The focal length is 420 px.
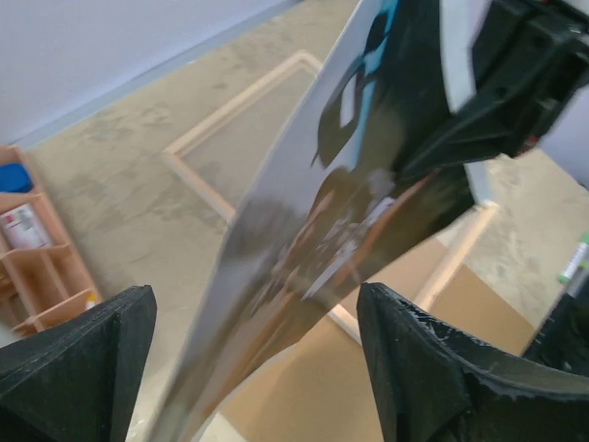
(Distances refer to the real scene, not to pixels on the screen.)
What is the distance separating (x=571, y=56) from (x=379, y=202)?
14.5 cm

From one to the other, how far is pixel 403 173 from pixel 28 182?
48.8cm

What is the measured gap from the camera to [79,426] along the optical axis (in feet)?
0.30

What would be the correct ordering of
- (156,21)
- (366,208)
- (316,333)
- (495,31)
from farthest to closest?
(156,21) > (316,333) > (366,208) > (495,31)

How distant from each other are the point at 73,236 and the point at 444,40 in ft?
1.70

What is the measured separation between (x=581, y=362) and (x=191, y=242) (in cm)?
60.3

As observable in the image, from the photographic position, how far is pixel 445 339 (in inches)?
3.69

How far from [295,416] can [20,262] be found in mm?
374

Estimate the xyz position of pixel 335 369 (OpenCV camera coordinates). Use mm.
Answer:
(54, 197, 551)

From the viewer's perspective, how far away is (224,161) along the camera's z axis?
2.117 ft

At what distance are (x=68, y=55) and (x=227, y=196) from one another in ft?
0.95

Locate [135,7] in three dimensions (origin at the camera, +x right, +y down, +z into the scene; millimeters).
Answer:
(-227, -303, 578)

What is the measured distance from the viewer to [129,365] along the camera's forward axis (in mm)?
121

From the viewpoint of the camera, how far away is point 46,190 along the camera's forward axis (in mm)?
565

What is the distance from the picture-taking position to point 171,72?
27.27 inches

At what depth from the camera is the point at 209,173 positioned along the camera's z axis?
0.63 m

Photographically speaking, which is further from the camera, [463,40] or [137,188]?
[137,188]

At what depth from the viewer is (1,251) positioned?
44.6cm

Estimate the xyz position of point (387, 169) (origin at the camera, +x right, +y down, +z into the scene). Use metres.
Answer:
(0.060, -0.034, 0.275)

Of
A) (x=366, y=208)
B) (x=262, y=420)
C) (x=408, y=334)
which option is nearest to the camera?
(x=408, y=334)

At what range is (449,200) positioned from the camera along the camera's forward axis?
0.40 meters

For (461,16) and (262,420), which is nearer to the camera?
(461,16)

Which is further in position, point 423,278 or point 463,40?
point 423,278
